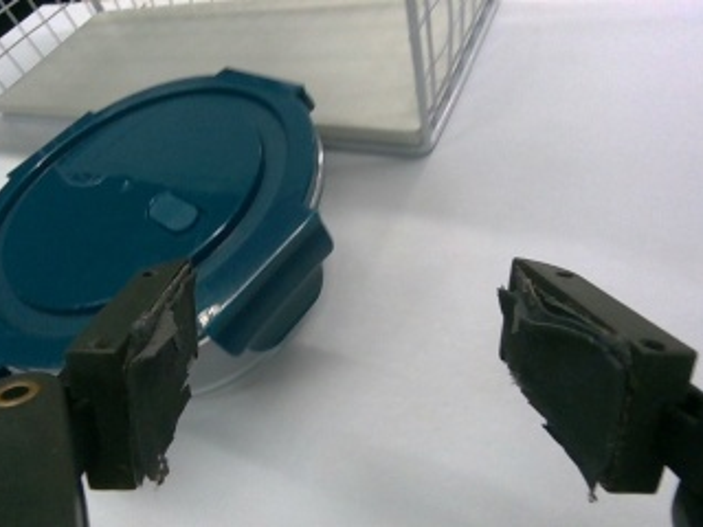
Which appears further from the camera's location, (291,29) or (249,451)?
(291,29)

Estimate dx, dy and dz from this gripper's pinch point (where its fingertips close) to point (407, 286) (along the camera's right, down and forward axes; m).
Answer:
(0.025, 0.004, 0.097)

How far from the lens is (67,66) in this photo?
0.397 meters

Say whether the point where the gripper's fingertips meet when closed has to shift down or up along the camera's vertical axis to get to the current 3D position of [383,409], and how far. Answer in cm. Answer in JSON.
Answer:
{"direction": "down", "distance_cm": 4.8}

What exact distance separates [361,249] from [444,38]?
151 mm

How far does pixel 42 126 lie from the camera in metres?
0.371

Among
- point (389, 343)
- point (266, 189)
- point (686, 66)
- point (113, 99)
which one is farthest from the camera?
point (113, 99)

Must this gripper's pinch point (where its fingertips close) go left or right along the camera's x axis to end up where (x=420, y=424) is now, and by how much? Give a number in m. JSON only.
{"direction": "right", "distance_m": 0.026}

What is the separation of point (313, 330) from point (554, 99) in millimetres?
177

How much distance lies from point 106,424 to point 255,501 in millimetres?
117

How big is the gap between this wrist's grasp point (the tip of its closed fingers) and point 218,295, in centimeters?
4.4

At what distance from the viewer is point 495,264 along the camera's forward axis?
20.9 cm

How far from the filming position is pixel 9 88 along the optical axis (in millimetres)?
402

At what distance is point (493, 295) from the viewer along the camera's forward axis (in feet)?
0.656

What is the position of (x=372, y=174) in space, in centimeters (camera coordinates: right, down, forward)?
(1.0, -4.7, 25.5)

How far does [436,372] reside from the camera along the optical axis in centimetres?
18.4

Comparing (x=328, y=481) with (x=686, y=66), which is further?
(x=686, y=66)

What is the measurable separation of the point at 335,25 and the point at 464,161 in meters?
0.155

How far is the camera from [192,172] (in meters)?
0.175

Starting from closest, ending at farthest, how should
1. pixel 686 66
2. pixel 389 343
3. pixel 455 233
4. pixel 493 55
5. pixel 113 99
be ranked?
pixel 389 343
pixel 455 233
pixel 686 66
pixel 493 55
pixel 113 99

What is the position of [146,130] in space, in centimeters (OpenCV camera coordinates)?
(-9.0, -5.8, 20.0)

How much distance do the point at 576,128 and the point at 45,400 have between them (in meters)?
0.254

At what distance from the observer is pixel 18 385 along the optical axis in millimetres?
62

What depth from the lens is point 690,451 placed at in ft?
0.223

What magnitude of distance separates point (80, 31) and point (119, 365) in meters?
0.504

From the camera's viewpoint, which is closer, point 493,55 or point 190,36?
point 493,55

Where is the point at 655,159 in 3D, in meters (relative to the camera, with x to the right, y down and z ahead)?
(0.135, -0.046, 0.224)
